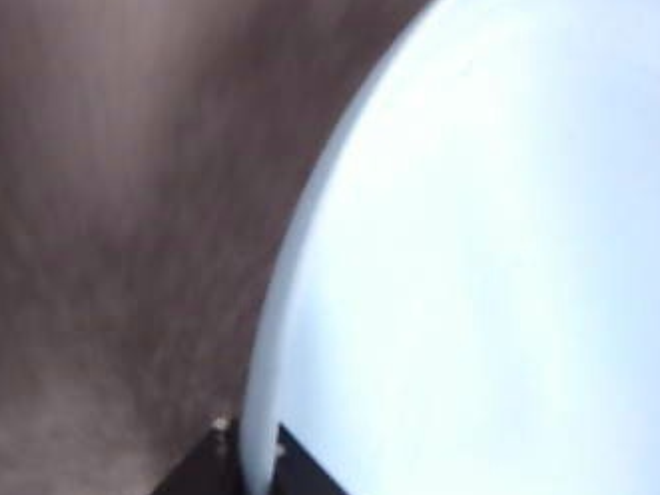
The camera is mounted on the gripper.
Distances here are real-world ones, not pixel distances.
Measured point to point, pixel column 507, row 152 and pixel column 50, row 276 are 9.7 centimetres apart.
Measured point to point, pixel column 118, row 380 and pixel column 373, row 126 are 7.9 centimetres apart.
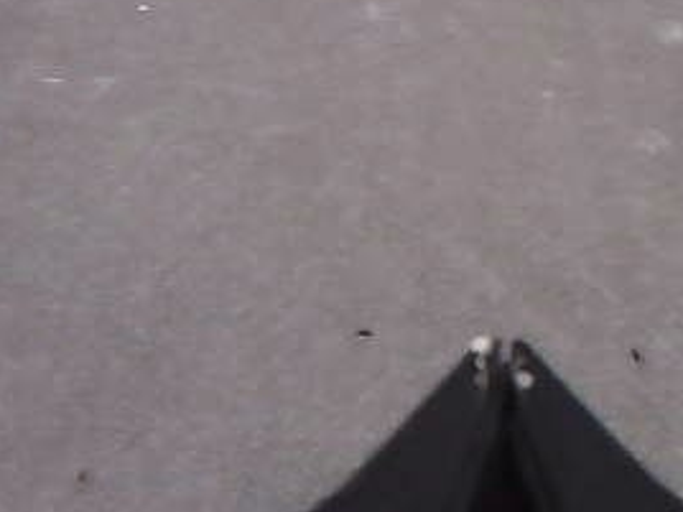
Measured point to point, pixel column 676, row 87 and pixel column 149, row 306 are 21.6 centimetres apart.
Measured point to point, pixel column 319, row 294 and pixel column 85, row 235 are 7.1 centimetres apart.
